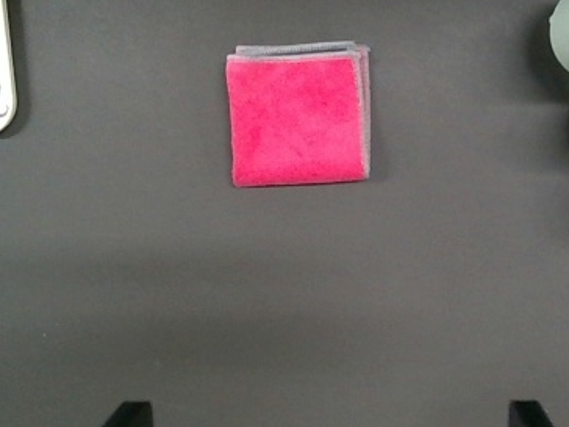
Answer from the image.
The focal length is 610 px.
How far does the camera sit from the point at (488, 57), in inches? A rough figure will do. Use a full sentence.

From the viewpoint of this photo, the point at (488, 57) is 20 inches away.

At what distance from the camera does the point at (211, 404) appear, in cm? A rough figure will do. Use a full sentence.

The point at (211, 404) lies at roughly 61 centimeters from the camera.

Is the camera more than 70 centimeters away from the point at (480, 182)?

no

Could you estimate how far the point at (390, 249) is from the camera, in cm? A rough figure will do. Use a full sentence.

The point at (390, 249) is at a depth of 56 centimeters.

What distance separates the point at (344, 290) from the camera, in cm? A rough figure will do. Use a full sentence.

The depth of the point at (344, 290) is 57 centimeters.

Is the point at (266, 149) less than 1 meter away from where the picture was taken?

yes

